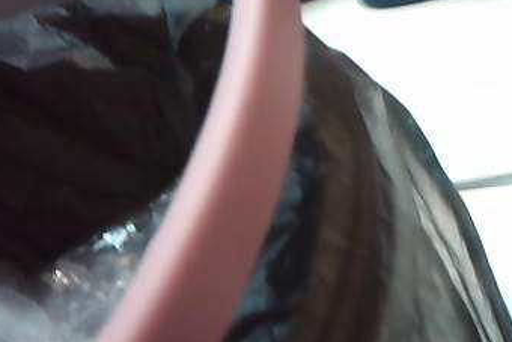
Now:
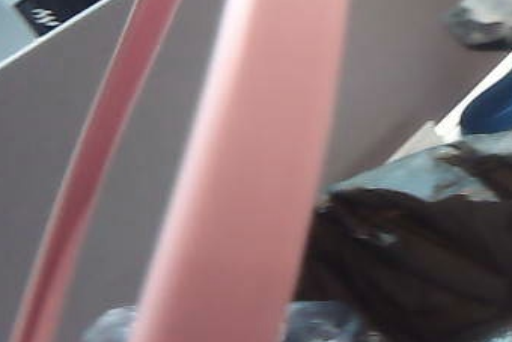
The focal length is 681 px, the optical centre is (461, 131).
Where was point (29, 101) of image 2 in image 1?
out of view
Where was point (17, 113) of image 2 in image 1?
out of view
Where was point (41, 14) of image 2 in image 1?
out of view
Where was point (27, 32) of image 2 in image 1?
out of view
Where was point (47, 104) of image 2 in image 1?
out of view
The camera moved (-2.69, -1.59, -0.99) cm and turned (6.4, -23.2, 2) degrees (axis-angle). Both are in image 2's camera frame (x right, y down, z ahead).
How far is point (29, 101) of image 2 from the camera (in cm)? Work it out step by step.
Same point in image 1: out of view, so can't triangulate
Estimated depth ≈ 58.4 cm
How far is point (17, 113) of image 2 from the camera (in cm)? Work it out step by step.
Same point in image 1: out of view, so can't triangulate
Estimated depth ≈ 57.9 cm
